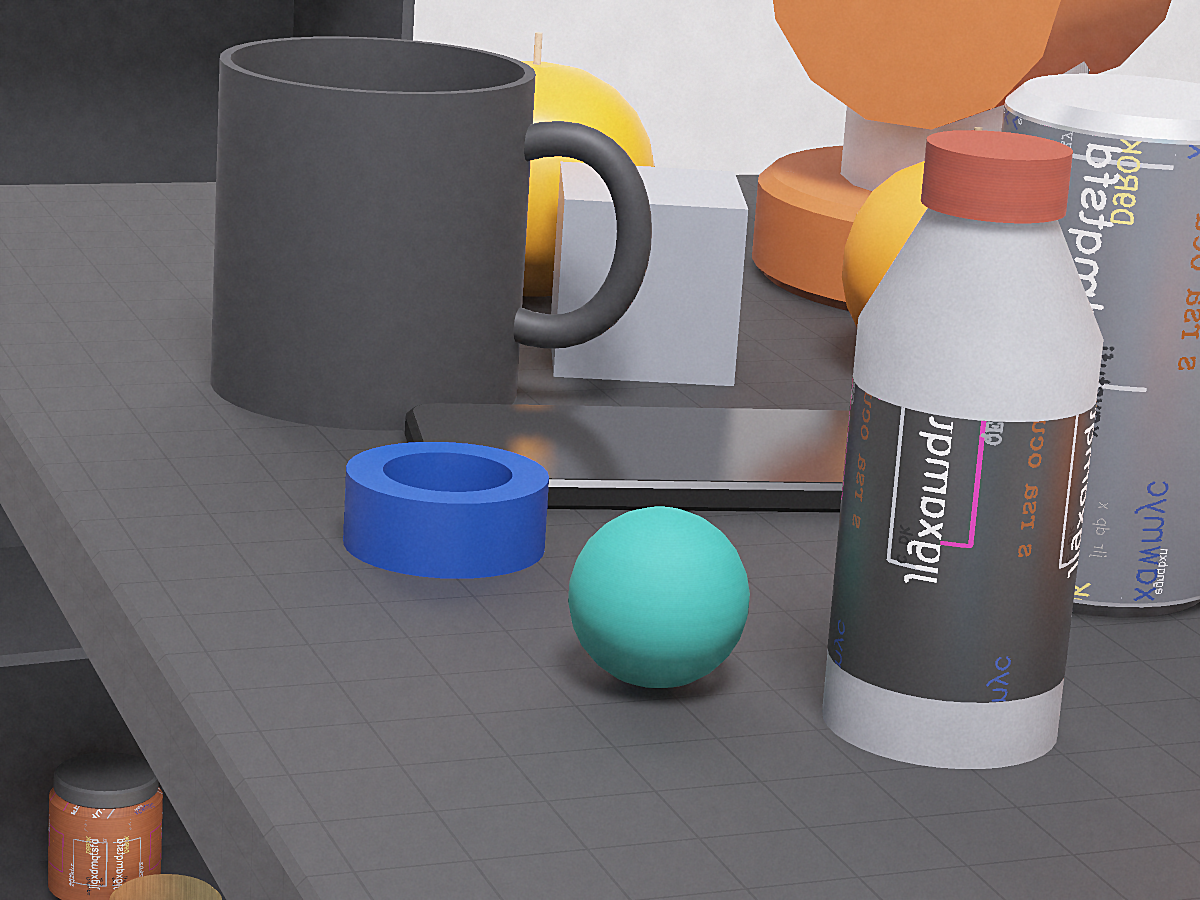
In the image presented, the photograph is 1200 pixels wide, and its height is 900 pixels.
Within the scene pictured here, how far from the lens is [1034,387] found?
0.62 metres

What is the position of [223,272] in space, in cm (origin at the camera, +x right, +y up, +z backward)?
(-10.6, 5.0, -85.9)

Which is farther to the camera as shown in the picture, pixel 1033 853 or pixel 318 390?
pixel 318 390

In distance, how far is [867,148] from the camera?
1.03 meters

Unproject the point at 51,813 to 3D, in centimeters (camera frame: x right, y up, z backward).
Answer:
(-42.3, -28.0, -235.5)

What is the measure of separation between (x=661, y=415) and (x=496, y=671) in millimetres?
187

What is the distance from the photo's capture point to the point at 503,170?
84.7 cm

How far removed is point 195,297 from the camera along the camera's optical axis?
975mm

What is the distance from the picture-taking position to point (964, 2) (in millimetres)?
976

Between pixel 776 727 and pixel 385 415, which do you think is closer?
pixel 776 727

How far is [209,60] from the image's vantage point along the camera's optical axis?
7.556 feet

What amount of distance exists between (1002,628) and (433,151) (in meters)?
0.26

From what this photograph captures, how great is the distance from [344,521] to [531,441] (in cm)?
8.3

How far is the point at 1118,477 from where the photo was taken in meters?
0.72

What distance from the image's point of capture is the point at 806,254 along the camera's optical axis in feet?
3.33

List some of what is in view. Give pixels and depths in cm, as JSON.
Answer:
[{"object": "phone", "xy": [659, 453], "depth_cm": 81.6}, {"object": "bottle", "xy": [966, 468], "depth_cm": 62.2}]

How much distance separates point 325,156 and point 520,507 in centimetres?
14.0

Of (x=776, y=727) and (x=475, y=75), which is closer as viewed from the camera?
(x=776, y=727)
